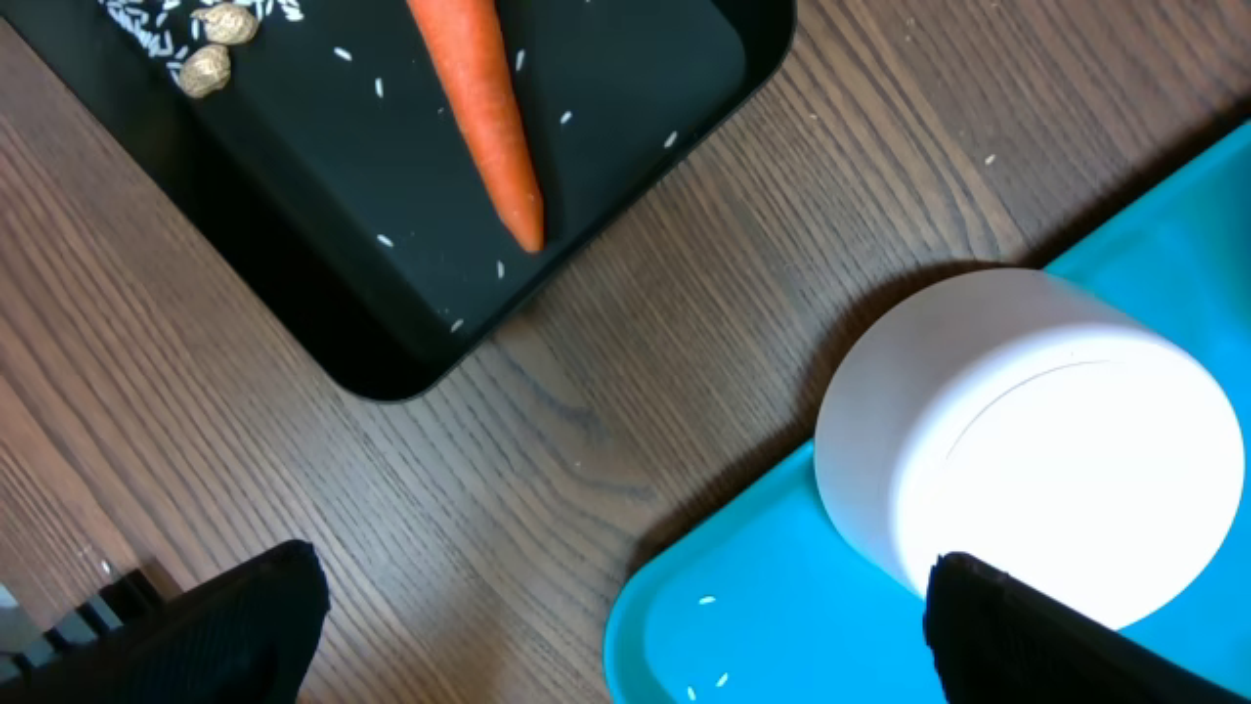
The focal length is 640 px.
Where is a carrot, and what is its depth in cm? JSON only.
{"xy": [479, 118], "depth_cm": 20.9}
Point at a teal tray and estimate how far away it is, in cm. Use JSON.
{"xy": [743, 607], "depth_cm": 24.5}
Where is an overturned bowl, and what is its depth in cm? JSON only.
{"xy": [1027, 440], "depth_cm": 16.8}
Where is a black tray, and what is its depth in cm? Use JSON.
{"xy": [646, 118], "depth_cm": 22.3}
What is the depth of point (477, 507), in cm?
25.3
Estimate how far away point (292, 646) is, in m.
0.087
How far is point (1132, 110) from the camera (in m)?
0.212
